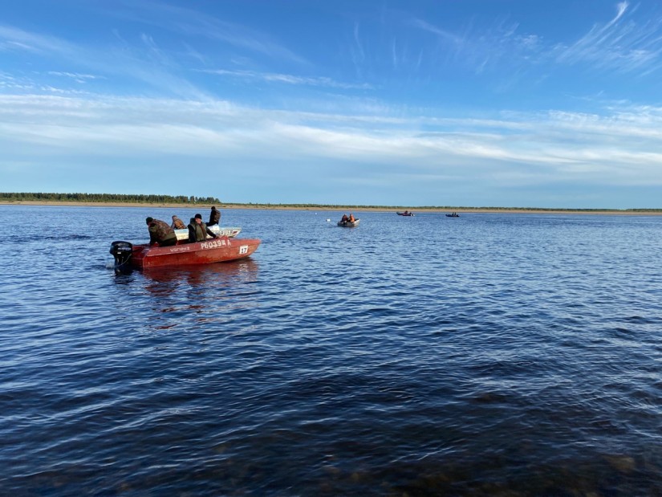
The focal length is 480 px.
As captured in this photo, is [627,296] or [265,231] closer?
[627,296]

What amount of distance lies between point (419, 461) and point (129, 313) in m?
10.7

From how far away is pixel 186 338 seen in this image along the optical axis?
445 inches

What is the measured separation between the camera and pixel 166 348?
10578 millimetres

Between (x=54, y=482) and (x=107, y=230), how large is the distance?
170 feet

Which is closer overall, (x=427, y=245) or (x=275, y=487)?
(x=275, y=487)

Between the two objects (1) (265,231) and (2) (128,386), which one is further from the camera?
(1) (265,231)

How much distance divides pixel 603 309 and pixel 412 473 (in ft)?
38.2

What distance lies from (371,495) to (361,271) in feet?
59.4

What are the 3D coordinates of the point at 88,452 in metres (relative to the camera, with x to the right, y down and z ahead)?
(-3.09, 2.60, 6.09)

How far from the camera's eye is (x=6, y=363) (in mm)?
9305

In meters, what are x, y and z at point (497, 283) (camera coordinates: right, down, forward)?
(6.84, 1.45, 19.67)

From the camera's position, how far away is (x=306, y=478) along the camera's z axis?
5.53 metres

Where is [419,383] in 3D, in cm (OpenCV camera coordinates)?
(155, 237, 841)

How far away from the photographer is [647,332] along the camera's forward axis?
11.9 metres

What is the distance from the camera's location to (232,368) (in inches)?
362

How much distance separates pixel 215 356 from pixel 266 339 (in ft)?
5.14

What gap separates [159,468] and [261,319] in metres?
7.40

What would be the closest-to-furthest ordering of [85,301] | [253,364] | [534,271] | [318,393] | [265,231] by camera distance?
[318,393] < [253,364] < [85,301] < [534,271] < [265,231]

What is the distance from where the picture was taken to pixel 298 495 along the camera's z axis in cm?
521

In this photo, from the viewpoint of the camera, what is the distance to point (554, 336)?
1153 cm

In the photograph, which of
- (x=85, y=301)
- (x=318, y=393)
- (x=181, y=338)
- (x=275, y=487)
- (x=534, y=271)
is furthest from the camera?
(x=534, y=271)

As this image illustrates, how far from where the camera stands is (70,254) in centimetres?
2902
